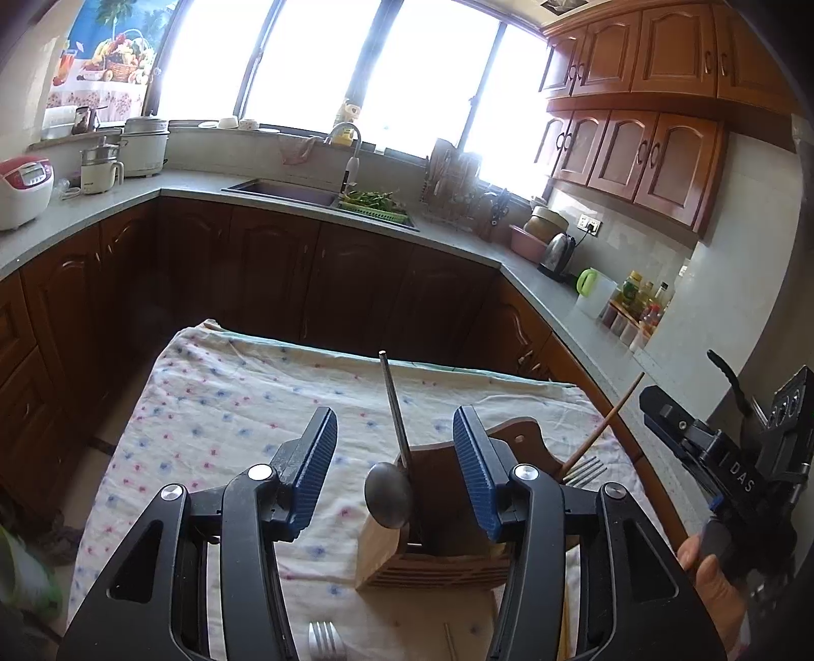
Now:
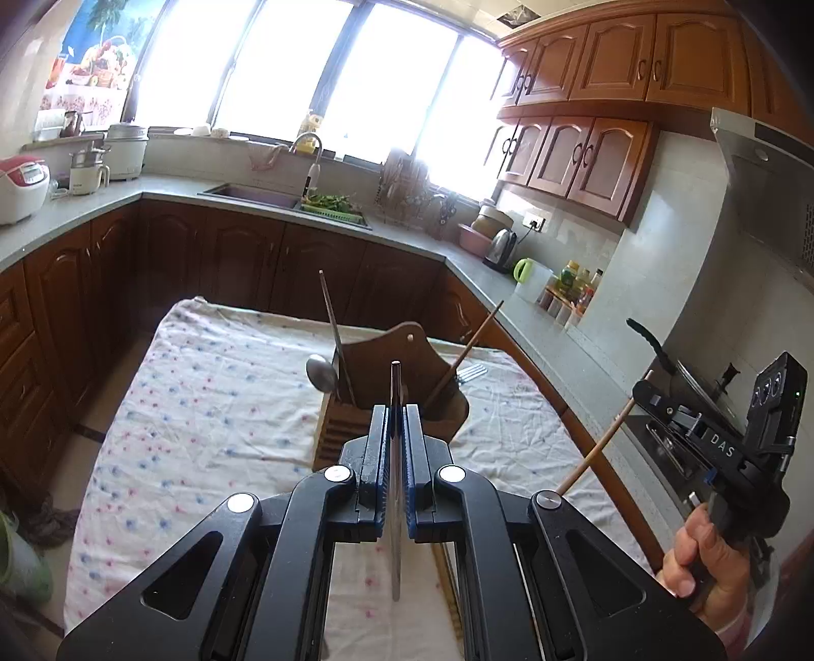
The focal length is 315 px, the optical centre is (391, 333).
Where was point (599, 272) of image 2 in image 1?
[664, 286]
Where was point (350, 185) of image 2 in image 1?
[392, 181]
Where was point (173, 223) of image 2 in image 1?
[195, 223]
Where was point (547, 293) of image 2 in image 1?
[610, 307]
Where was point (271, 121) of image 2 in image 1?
[302, 113]
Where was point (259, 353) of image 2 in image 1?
[283, 408]
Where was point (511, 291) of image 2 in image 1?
[570, 303]
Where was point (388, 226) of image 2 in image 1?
[436, 226]
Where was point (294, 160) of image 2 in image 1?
[331, 153]
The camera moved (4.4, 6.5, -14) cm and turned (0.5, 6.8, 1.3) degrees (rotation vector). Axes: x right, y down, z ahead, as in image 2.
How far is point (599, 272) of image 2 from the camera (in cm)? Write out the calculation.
Match in image 1: (664, 286)
Lens distortion: too large to triangulate
Estimated depth ≈ 110.5 cm
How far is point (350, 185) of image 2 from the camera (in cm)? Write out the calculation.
Match in image 1: (392, 181)
Lens distortion: too large to triangulate
Estimated depth ≈ 159.6 cm
